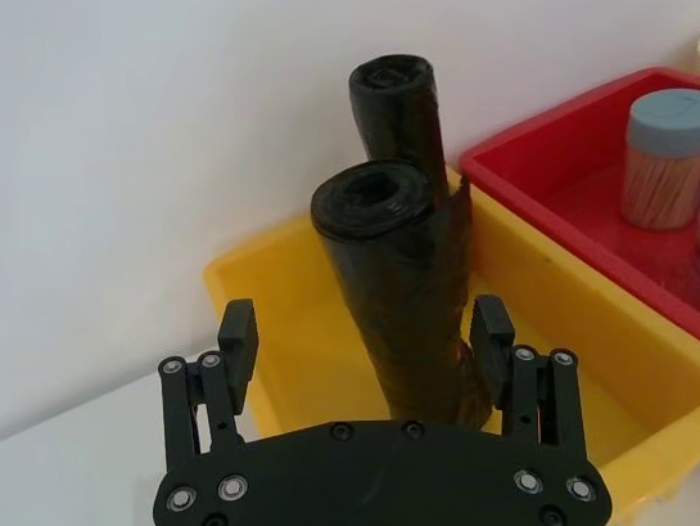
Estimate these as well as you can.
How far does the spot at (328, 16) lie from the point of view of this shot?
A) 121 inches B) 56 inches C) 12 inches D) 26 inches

C

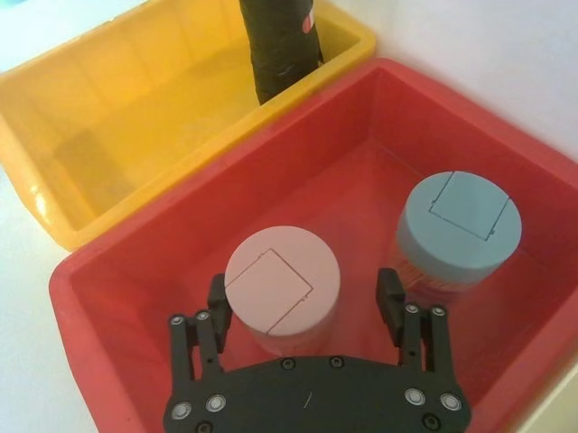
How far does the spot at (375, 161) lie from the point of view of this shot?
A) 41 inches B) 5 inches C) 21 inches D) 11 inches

D

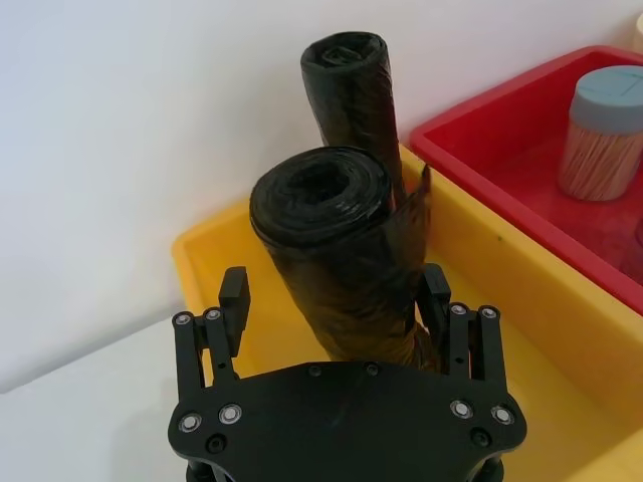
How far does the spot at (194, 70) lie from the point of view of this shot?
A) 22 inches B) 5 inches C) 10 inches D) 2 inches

C

